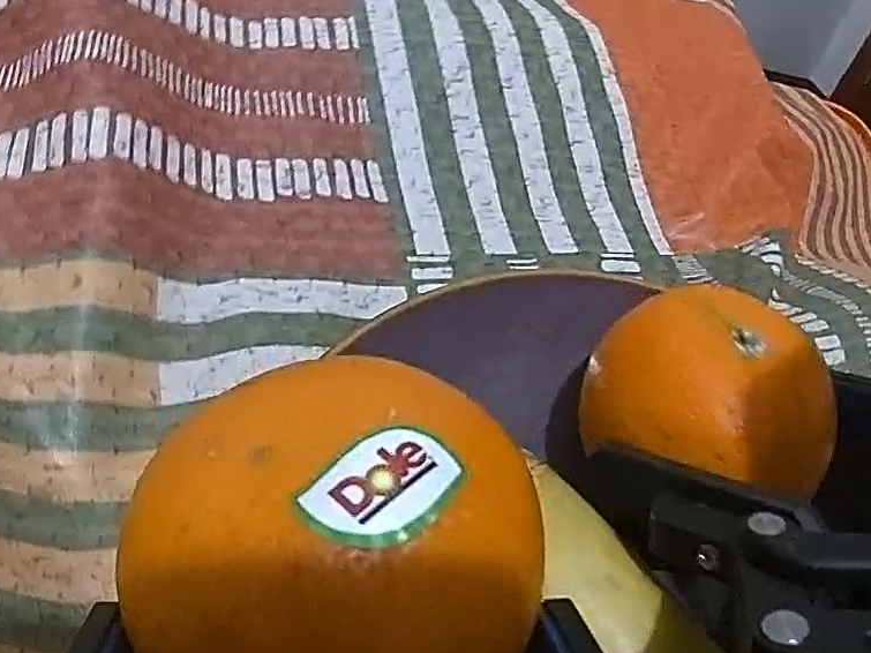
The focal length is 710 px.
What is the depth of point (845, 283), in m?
0.24
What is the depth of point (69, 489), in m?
0.15
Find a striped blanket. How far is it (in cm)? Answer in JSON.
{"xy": [64, 115], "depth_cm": 17.5}
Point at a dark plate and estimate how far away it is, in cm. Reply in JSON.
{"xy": [512, 339], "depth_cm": 17.3}
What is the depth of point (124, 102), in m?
0.18
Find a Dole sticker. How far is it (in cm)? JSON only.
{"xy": [391, 485], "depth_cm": 9.0}
